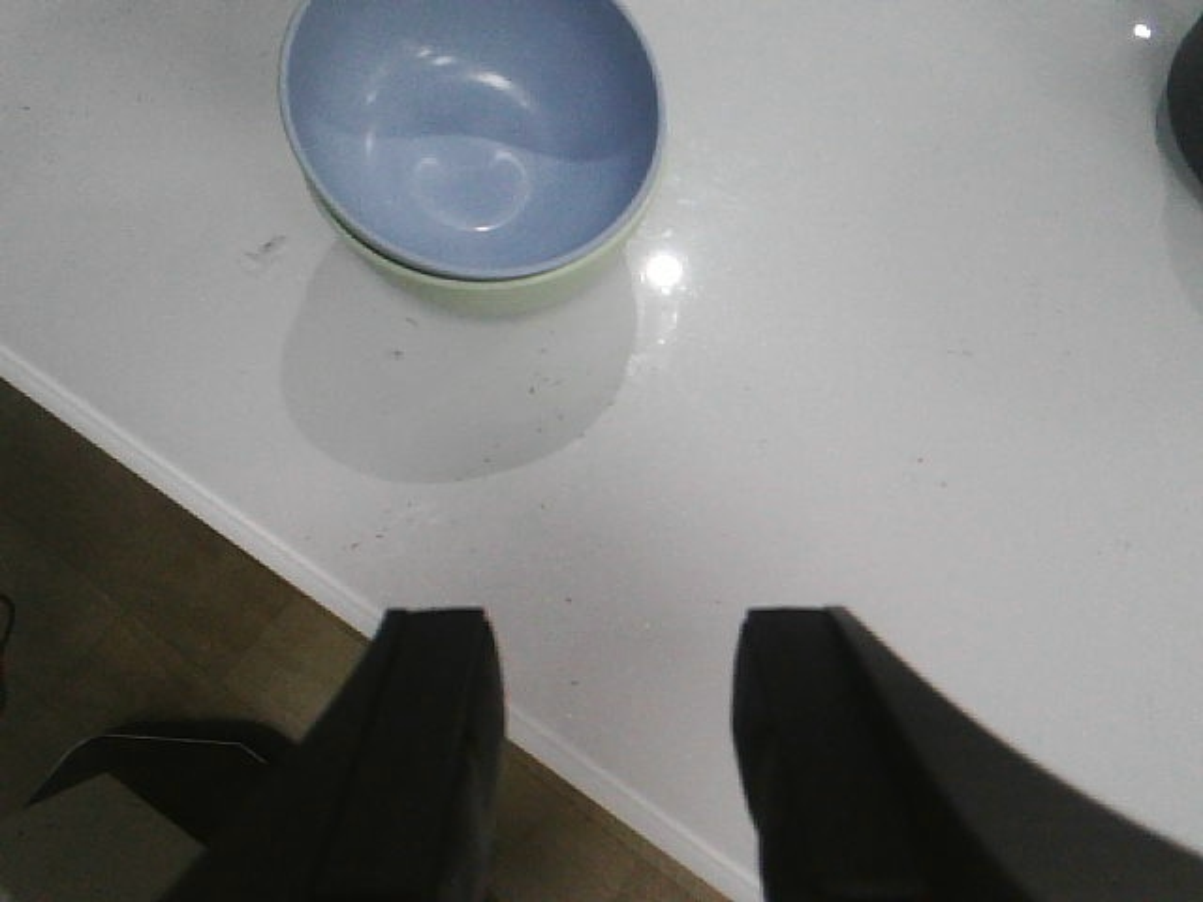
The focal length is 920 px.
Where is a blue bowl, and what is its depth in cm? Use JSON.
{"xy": [478, 136], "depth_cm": 38.7}
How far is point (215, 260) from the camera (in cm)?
38.3
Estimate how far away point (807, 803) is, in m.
0.083
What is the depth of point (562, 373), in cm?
37.0
